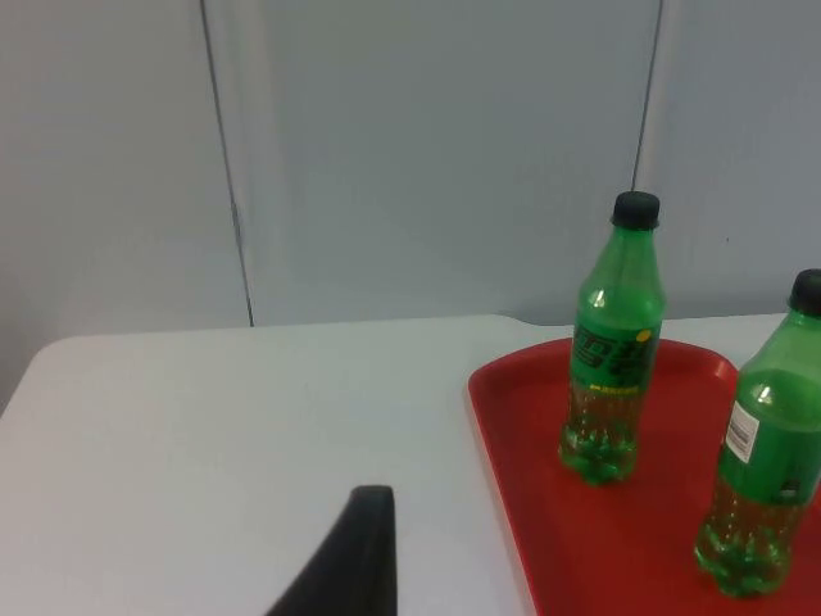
Q: Where would the bottle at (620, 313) be in the camera's coordinate system (x forward, y right, z up)? Give x, y, z in mm.
A: (547, 142, 6)
